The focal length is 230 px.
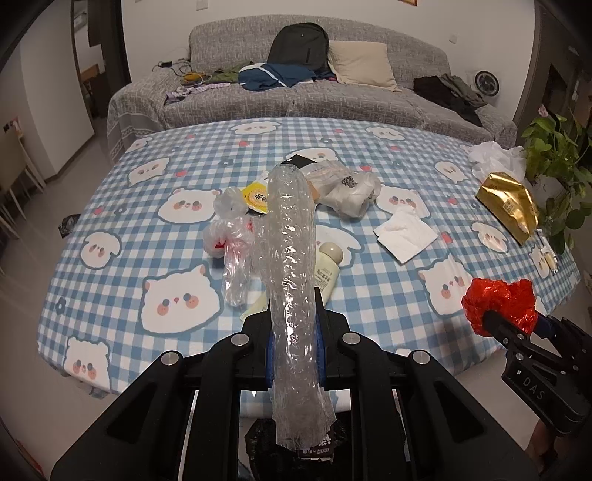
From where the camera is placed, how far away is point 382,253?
0.28 m

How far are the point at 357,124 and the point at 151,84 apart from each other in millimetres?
1006

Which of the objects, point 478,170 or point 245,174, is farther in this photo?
point 478,170

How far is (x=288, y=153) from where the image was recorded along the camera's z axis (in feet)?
1.36

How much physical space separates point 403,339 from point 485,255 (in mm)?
226

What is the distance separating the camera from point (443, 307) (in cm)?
22.8

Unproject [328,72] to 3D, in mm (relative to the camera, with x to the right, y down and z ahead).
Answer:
(203, -1001, 1055)

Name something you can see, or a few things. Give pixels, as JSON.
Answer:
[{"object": "red plastic bag", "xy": [499, 303]}]

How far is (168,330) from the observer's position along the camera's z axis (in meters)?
0.20

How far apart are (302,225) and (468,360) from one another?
262 mm

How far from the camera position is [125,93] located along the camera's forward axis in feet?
2.16

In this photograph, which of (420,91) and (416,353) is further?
(420,91)

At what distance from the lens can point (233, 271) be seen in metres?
0.22

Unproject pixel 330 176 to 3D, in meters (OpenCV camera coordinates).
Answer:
(0.054, -0.096, 0.317)

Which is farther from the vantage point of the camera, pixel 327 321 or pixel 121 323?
pixel 121 323

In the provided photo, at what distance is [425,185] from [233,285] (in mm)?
381

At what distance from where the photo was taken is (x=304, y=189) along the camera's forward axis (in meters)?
0.12

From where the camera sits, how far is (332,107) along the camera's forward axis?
0.86 m
